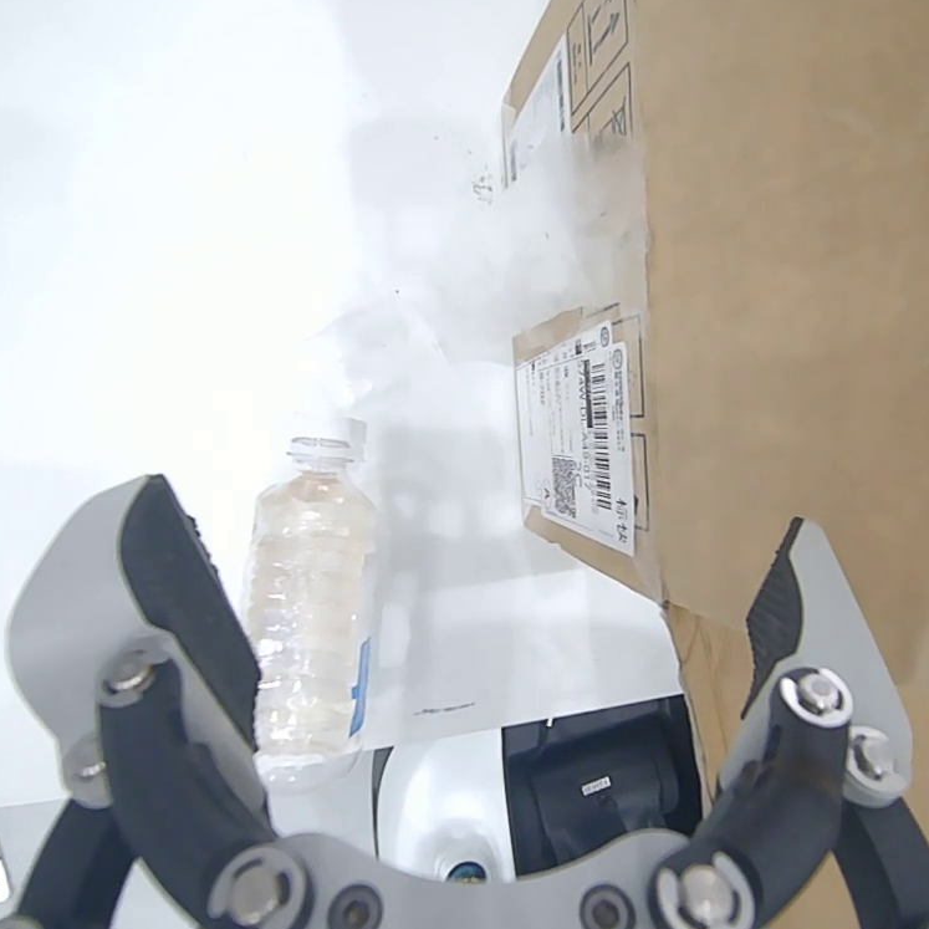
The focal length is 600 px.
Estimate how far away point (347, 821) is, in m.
0.961
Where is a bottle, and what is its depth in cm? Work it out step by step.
Pixel: (314, 595)
Edges: (246, 589), (373, 595)
Size in pixels = sqrt((373 - 246)^2 + (595 - 589)^2) = 127 px
True size ≈ 6.5 cm
Distance = focal length * true size / size in pixels = 600 * 6.5 / 127 = 30.7 cm
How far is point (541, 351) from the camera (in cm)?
27.9
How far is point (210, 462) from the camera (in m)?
0.306
